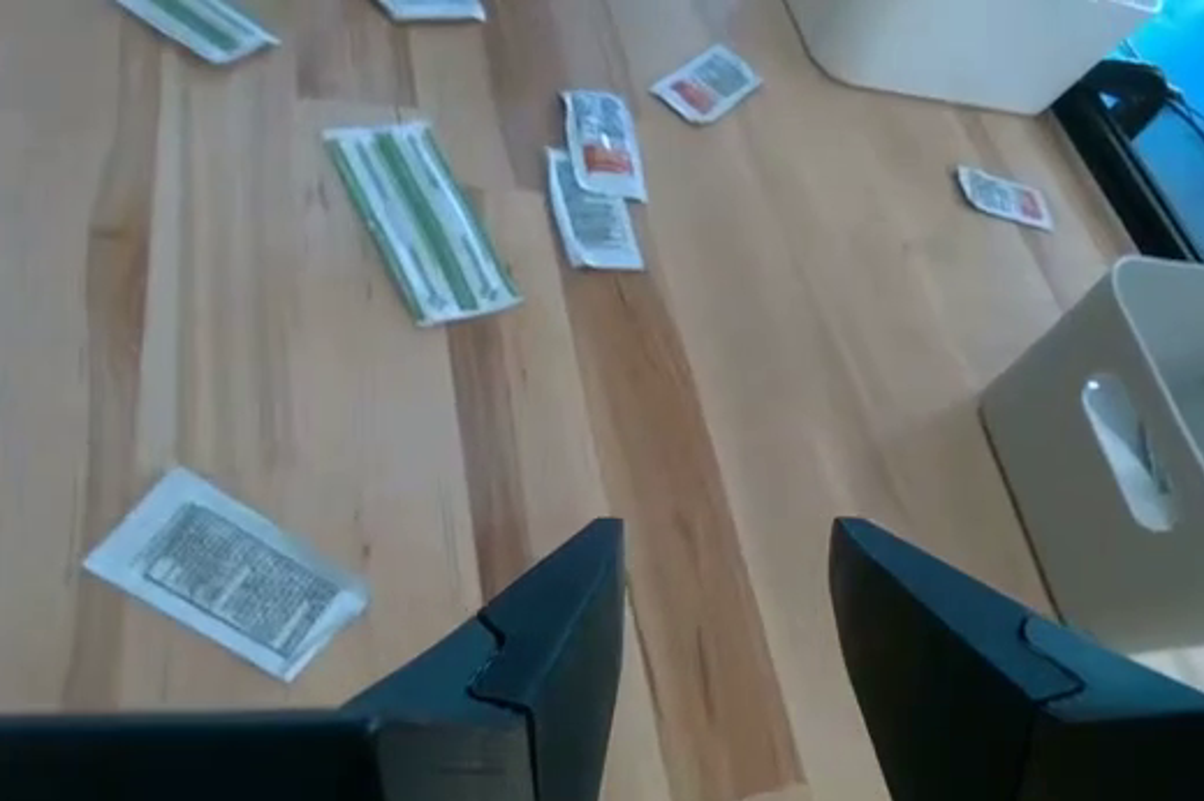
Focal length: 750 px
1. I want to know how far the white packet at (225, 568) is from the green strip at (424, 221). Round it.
Around 0.14 m, point to point.
